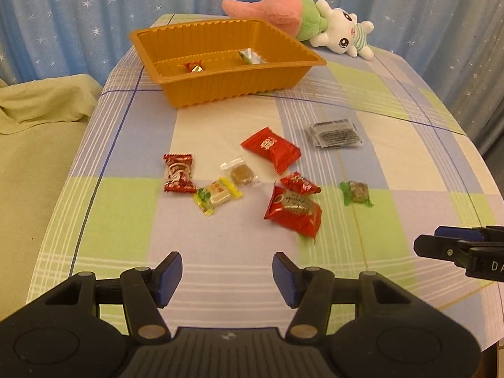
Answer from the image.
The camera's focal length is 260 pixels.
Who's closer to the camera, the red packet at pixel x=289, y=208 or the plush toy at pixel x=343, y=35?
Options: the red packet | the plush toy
the red packet
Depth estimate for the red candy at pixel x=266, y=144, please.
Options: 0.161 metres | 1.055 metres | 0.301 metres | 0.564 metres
0.301 metres
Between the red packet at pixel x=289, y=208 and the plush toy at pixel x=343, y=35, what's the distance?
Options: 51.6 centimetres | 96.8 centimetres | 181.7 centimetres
51.6 centimetres
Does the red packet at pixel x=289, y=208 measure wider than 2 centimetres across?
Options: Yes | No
Yes
